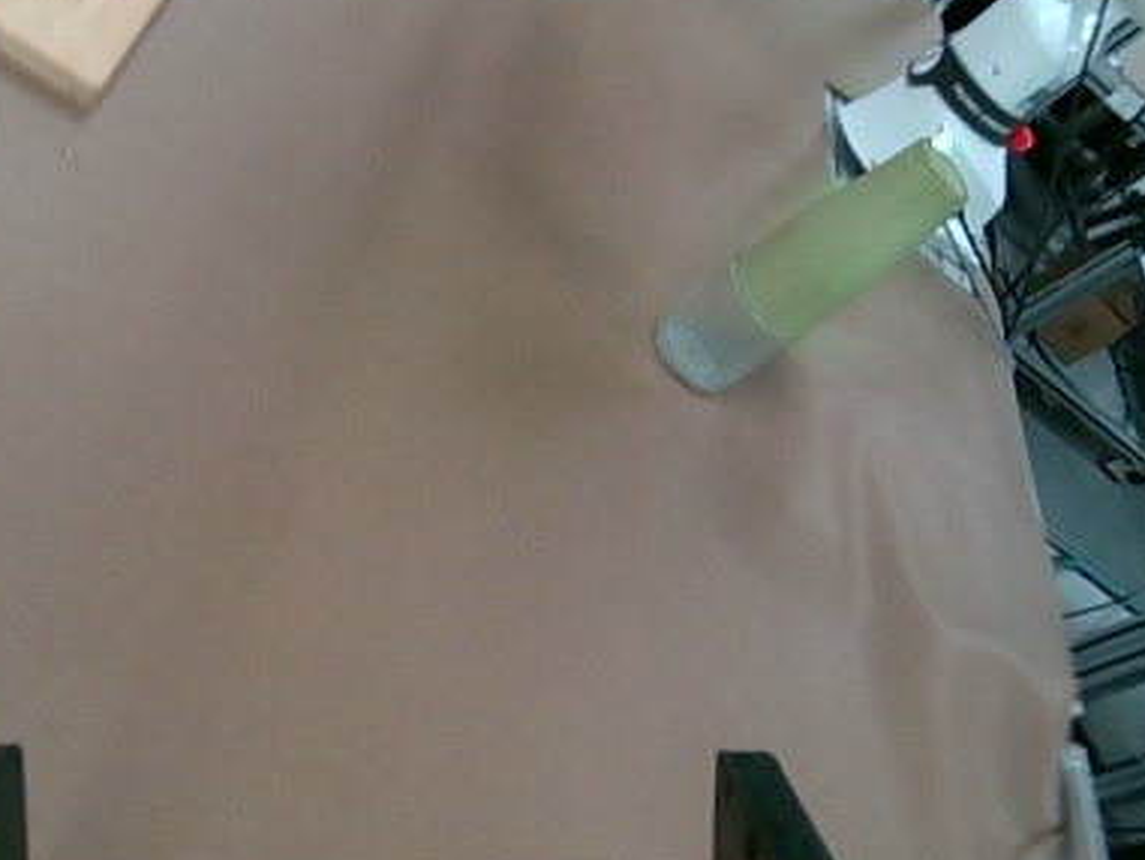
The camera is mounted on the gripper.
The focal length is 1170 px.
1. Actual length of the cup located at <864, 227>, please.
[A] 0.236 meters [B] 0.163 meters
[A]
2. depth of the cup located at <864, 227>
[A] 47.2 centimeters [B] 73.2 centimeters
[B]
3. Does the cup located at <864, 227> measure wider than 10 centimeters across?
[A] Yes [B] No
[B]
